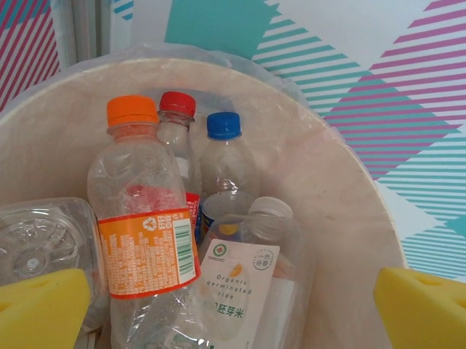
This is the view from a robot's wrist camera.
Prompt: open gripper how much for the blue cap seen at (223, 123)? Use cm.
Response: 2.9 cm

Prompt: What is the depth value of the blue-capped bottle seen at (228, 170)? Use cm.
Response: 27.1 cm

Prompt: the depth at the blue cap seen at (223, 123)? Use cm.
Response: 24.9 cm

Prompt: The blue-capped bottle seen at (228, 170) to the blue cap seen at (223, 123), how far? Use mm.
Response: 46 mm

